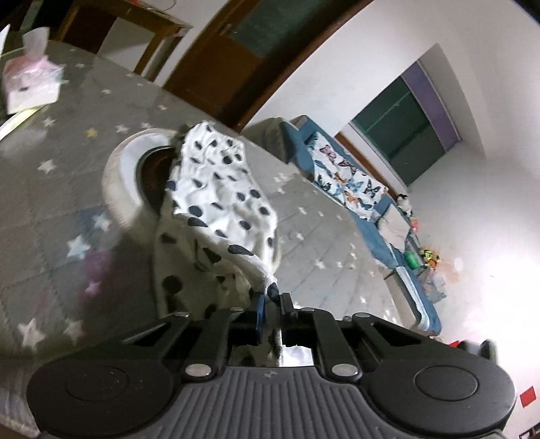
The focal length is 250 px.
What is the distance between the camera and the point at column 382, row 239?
around 268.4 centimetres
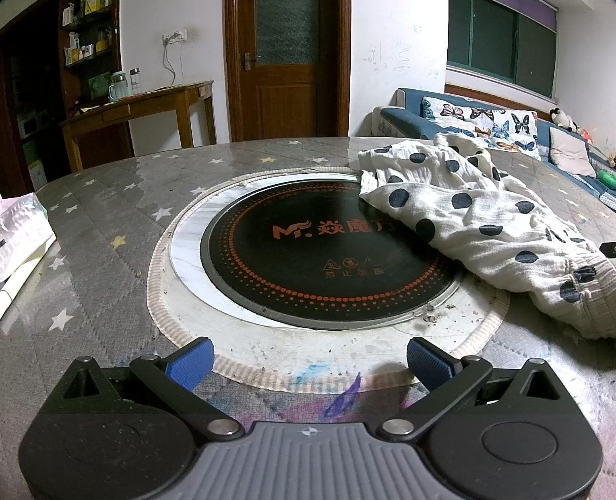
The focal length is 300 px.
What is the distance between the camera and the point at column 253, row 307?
around 18.8 centimetres
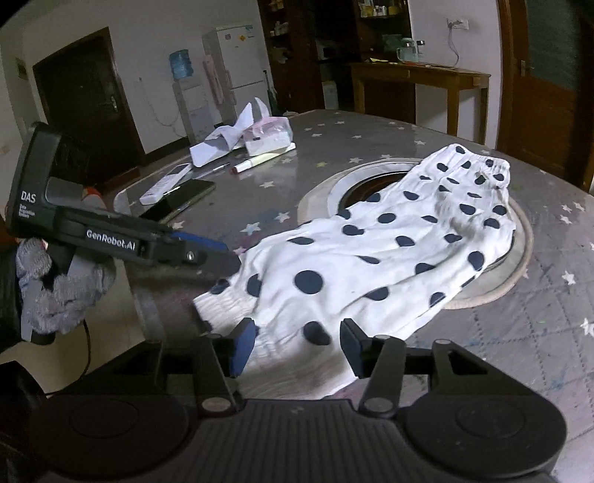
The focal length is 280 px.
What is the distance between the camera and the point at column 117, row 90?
around 237.4 centimetres
